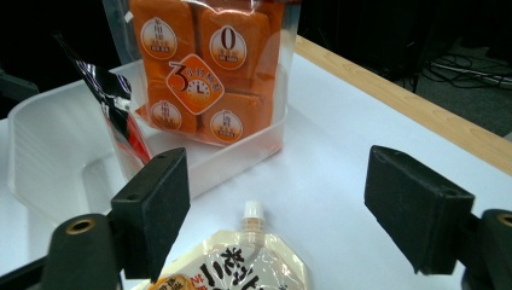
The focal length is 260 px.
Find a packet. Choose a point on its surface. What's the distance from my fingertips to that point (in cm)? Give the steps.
Where the fingertips would meet: pixel (276, 160), depth ~ 11.2 cm
Packet: pixel (214, 45), depth ~ 23.5 cm
Forward = object depth - fingertip depth = 23.5 - 11.2 = 12.3 cm
Right of the fingertips ~ -4.6 cm
Down from the fingertips ~ -9.6 cm
Distance = sqrt(forward**2 + right**2 + down**2) = sqrt(12.3**2 + (-4.6)**2 + (-9.6)**2) = 16.3 cm
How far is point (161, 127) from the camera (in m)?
0.298
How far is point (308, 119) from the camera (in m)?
0.334
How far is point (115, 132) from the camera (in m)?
0.186
